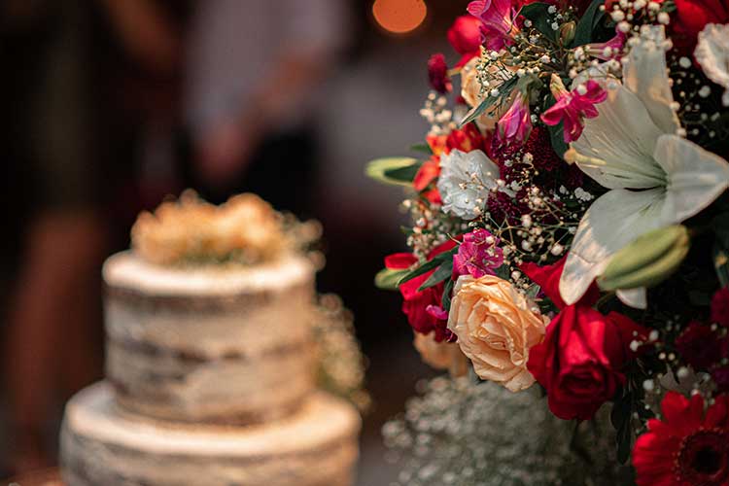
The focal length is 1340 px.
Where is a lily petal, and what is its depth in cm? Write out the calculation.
Position in the image: (608, 235)
Endpoints: (560, 293), (658, 188)
Apparent size = sqrt((658 - 560)**2 + (293 - 188)**2) = 144 px
Real size ~ 7.7 cm
Depth = focal length * real size / apparent size = 1340 * 7.7 / 144 = 71.7 cm
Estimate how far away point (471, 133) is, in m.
0.844
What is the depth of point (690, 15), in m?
0.706
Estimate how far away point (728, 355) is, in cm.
69.2
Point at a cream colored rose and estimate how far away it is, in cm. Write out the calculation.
Position in the image: (496, 329)
Endpoints: (469, 276), (524, 389)
Apparent size = sqrt((524 - 469)**2 + (389 - 276)**2) = 126 px
Real size ~ 7.0 cm
Depth = focal length * real size / apparent size = 1340 * 7.0 / 126 = 74.4 cm
